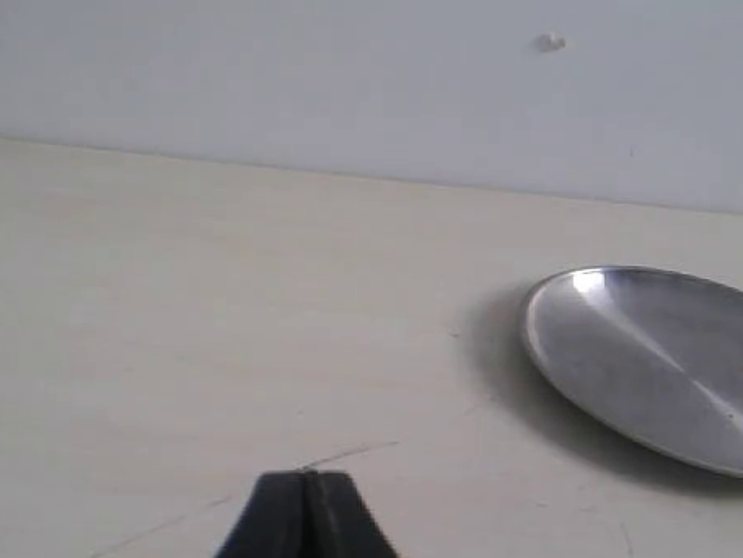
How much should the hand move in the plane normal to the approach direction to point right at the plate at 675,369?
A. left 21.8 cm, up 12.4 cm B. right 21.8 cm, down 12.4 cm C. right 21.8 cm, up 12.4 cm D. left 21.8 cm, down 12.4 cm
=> B.
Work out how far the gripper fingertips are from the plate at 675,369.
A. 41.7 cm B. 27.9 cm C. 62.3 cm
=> A.
